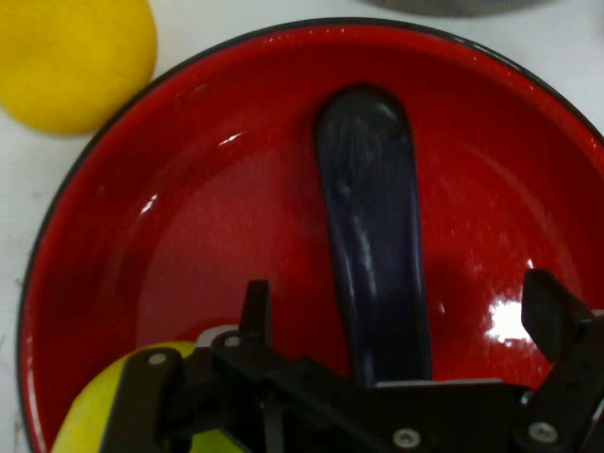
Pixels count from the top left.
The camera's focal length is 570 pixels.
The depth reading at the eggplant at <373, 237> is 0.211m.
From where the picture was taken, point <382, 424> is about 0.097m away.
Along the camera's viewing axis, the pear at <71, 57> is 0.199m out.
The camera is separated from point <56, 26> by 0.192m.
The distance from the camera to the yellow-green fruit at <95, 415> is 0.163m.
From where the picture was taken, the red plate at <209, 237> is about 0.239m away.
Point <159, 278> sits 0.241m from the camera.
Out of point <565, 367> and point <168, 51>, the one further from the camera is point <168, 51>.
